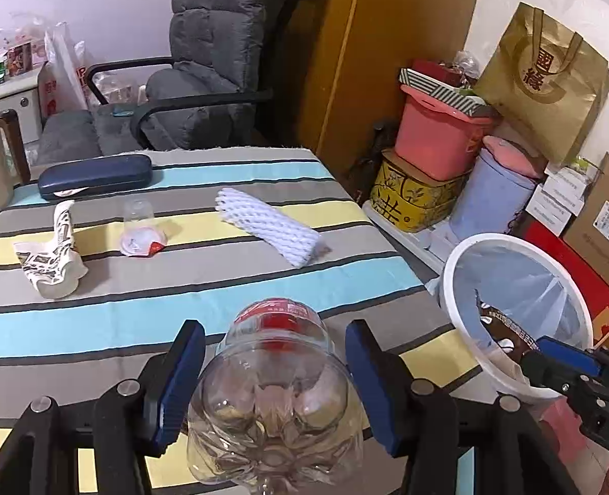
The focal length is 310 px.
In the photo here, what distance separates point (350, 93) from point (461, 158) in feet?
1.137

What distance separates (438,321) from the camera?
278mm

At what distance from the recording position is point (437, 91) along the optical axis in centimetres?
64.1

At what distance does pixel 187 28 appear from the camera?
0.544 meters

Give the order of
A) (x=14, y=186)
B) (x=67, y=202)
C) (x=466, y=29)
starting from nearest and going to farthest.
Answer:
(x=67, y=202) → (x=14, y=186) → (x=466, y=29)

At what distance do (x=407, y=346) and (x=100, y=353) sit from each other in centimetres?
24.4

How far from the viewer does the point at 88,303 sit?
207 millimetres

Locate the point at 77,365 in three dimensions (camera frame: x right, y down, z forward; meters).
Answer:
(-0.158, 0.085, 0.167)

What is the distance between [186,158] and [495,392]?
459 mm

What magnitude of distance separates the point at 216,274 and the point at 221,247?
35 mm

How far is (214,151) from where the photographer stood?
0.427 m

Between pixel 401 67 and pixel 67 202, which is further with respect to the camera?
pixel 401 67

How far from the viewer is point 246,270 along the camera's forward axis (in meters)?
0.276

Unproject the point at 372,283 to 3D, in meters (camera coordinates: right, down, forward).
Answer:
(0.066, 0.035, 0.296)

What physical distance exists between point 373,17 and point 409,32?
0.464 ft

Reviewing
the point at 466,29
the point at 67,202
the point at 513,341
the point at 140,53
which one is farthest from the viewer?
the point at 140,53

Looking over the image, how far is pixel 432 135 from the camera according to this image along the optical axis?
0.720 metres

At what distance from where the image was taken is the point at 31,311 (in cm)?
18.0

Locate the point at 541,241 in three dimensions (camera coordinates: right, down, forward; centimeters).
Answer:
(62.5, -1.4, 64.8)

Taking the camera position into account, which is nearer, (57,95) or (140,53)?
(57,95)

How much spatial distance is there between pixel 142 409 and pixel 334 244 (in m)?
0.275

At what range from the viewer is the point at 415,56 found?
69.2 centimetres
